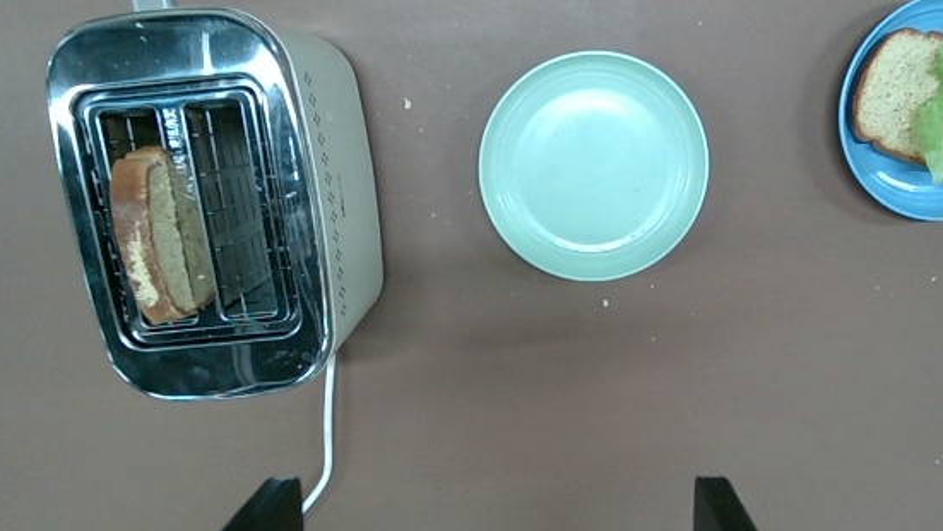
If you cut the photo in half but wanted to keep the toaster, which half would you throw away, left or right?
right
Reading the camera's view from left to right, is the gripper reached before the toaster?
no
